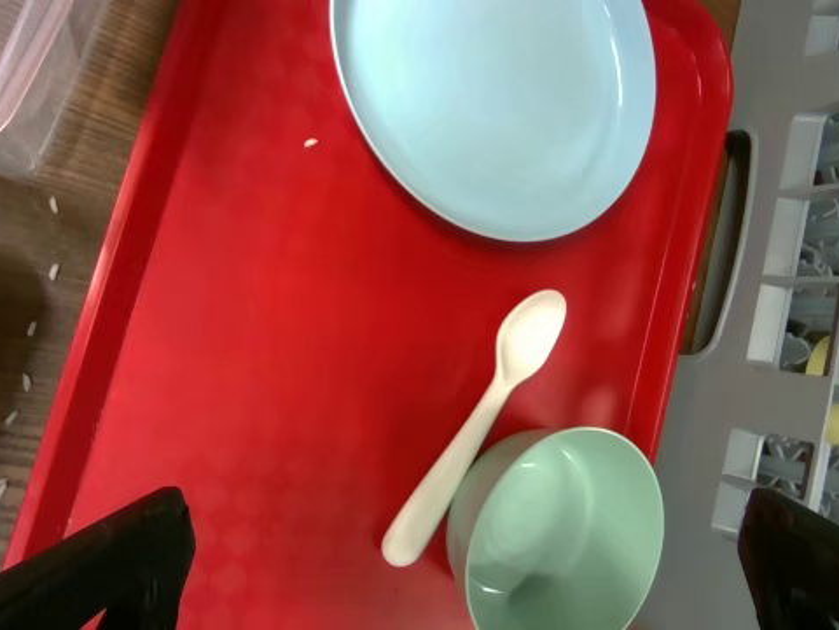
(1) Aligning with the pale blue plate located at (499,86). Lateral correction? Vertical correction, in centimeters?
Solution: 1.5cm right, 5.0cm up
(2) How far apart sideways are the gripper tips and the red tray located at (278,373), and in what direction, in centimeters?
Solution: 8.5cm left
(3) Which way is the white spoon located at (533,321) from the gripper, left or right?
Solution: right
(4) Still short of the red tray after the jaws advance 6cm straight ahead? Reply YES or NO.
Solution: YES
(5) How far does the hand need to go straight ahead to be even with the white spoon, in centimeters?
Solution: 19.7cm
(6) Along the gripper's forward direction, how far do the fingertips have left to the pale blue plate located at (499,86), in centimeters?
Solution: 24.5cm
